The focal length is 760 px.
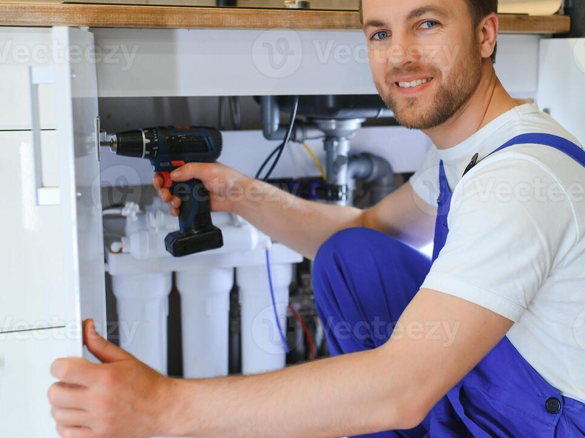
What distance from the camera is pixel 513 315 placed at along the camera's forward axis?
0.80 meters

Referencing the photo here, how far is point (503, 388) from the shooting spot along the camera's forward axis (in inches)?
37.4

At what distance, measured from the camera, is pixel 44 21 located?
980 millimetres

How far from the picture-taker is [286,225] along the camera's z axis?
138 cm

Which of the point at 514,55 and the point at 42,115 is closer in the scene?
the point at 42,115

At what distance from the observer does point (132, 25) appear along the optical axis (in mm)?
1046

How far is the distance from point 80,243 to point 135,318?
695 mm

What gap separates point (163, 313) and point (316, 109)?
1.71ft

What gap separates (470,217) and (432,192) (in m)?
0.46

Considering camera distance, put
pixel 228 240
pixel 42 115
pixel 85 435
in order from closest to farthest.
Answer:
pixel 85 435 < pixel 42 115 < pixel 228 240

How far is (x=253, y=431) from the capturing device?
0.79 meters

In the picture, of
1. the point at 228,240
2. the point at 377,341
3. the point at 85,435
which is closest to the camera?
the point at 85,435

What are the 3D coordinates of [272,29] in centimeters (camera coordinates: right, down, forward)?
(-3, -28, 112)

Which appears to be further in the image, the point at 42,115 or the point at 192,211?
the point at 192,211

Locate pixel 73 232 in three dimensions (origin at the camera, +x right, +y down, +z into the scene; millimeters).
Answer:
(-242, 15, 851)

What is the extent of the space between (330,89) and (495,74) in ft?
0.84

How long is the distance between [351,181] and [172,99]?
0.46m

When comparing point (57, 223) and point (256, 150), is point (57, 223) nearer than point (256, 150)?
Yes

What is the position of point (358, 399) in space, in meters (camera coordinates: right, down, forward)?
(0.07, 0.19, 0.79)

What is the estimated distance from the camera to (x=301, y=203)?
140 centimetres

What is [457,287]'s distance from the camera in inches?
30.9

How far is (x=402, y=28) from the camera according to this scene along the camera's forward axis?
1011 millimetres

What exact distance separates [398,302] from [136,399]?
0.58 metres
